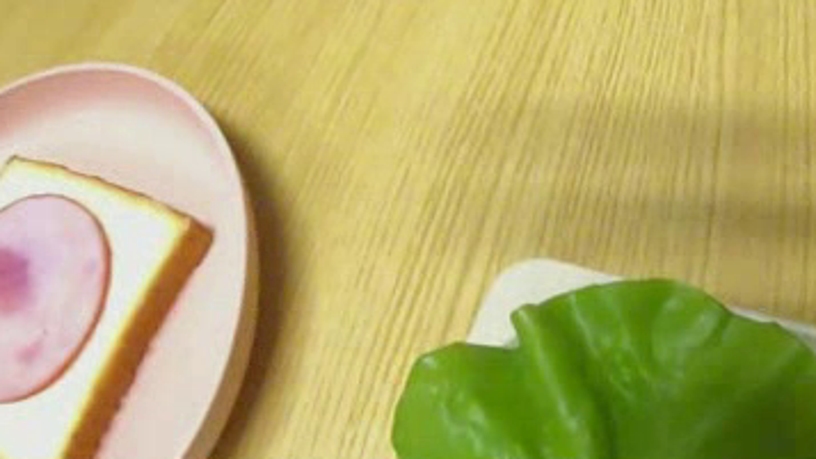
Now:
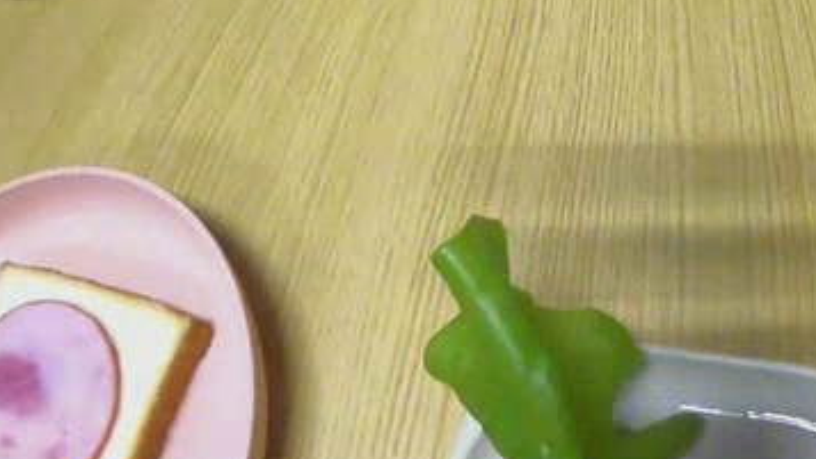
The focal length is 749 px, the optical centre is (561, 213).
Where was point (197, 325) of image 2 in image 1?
[197, 228]
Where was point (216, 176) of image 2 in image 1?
[239, 84]
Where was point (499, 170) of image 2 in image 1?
[530, 96]
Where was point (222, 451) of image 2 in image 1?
[203, 362]
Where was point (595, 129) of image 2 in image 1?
[635, 67]
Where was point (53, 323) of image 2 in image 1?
[51, 218]
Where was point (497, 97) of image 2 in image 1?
[536, 28]
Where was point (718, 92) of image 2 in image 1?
[766, 42]
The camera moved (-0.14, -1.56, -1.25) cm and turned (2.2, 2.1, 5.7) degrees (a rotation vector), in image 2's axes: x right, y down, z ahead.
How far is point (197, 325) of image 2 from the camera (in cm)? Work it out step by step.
In image 1: (197, 228)
Lens distortion: too large to triangulate
Depth by eye ≈ 22.4 cm
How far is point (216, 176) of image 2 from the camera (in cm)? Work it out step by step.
In image 1: (239, 84)
Lens distortion: too large to triangulate
Depth by eye ≈ 28.2 cm
